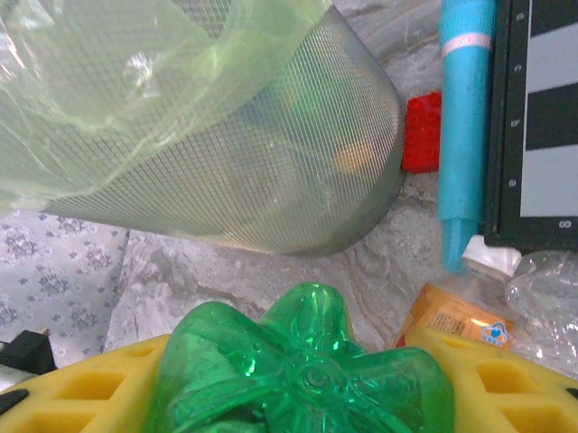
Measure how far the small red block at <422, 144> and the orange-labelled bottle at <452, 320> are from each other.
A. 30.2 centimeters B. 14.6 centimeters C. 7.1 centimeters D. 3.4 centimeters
B.
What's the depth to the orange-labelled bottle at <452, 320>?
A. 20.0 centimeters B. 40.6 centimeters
A.
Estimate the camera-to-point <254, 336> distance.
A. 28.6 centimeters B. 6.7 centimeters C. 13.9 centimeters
B.
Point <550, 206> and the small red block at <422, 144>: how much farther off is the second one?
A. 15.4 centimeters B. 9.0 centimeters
B.
